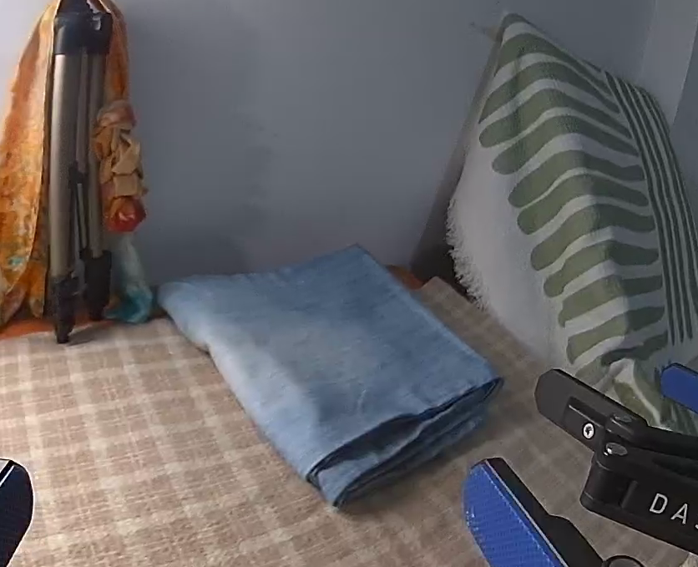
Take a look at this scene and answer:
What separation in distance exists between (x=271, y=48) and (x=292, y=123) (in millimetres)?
90

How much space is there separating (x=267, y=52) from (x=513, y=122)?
0.343 meters

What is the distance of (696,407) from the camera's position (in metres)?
0.234

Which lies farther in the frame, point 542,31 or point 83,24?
point 542,31

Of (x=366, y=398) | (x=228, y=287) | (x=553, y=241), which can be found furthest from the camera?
(x=553, y=241)

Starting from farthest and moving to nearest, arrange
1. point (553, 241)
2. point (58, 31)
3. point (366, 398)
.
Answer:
point (553, 241) > point (366, 398) > point (58, 31)

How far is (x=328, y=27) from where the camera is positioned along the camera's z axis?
510 mm

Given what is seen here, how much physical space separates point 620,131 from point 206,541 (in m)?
0.810

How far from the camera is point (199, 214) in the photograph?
21.15 inches

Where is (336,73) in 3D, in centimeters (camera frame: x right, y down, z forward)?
(-0.7, -23.3, 54.7)

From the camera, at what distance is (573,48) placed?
76.5cm

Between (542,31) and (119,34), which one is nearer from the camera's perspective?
(119,34)

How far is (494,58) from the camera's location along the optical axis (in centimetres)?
66.3

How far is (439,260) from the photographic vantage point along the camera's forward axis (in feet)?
2.464

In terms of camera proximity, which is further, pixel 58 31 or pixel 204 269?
pixel 204 269

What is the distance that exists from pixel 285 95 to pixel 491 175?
0.962 feet

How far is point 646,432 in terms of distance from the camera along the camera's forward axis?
0.553 ft

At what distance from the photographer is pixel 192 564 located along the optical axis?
0.951ft

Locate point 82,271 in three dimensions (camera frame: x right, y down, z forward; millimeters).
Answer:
(-244, -13, 436)

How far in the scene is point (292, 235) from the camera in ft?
2.064

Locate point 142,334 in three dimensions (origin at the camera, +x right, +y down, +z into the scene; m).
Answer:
(-0.196, 0.048, 0.467)

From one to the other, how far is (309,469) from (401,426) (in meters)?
0.096

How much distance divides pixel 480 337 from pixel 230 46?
0.430m
